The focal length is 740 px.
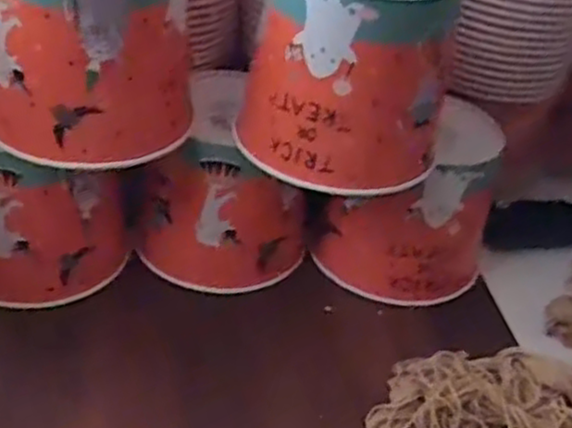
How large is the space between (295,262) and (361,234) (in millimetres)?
65

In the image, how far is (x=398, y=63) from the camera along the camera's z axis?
48.7cm

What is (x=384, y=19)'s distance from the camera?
0.471m

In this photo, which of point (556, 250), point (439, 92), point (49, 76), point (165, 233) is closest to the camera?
point (49, 76)

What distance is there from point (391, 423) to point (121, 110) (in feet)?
0.961

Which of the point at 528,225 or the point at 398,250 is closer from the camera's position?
the point at 398,250

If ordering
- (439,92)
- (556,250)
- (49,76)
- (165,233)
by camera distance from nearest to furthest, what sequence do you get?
(49,76)
(439,92)
(165,233)
(556,250)

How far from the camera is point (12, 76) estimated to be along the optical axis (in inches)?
19.33

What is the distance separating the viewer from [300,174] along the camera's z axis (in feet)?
1.740

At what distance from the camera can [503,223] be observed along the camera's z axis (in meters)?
0.785

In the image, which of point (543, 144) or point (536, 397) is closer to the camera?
point (536, 397)

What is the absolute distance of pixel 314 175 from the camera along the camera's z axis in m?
0.529

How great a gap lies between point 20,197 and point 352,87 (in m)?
0.256

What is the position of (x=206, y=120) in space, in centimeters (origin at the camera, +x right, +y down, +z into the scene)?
(-6.5, -7.6, 60.5)

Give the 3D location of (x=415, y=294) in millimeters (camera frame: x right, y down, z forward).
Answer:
(114, 72, 654)

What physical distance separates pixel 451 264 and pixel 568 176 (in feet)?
0.762

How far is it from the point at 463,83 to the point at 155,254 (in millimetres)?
365

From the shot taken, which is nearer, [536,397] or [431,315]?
[536,397]

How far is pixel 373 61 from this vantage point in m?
0.484

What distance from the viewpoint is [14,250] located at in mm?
562

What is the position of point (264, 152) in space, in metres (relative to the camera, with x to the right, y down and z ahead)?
(-0.016, -0.044, 0.537)

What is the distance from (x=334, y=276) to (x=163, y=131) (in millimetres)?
217

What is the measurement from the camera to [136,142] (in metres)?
0.531
